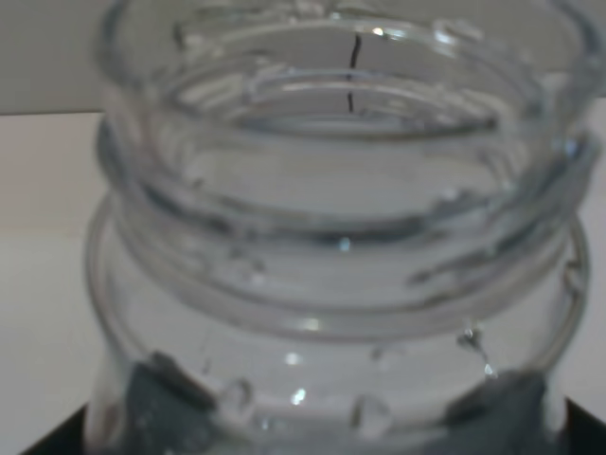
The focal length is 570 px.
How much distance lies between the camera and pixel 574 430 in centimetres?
9.9

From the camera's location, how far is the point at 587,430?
0.314ft

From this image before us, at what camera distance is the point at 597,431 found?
0.307 ft

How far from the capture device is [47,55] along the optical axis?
34.1 centimetres

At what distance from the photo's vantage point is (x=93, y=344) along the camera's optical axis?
0.767 feet

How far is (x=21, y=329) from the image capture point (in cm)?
23.8

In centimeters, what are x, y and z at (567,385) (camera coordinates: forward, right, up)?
(10.0, 4.6, -2.7)

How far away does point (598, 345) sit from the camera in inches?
9.53

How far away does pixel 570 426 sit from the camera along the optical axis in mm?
101

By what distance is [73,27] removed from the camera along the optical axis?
331 mm
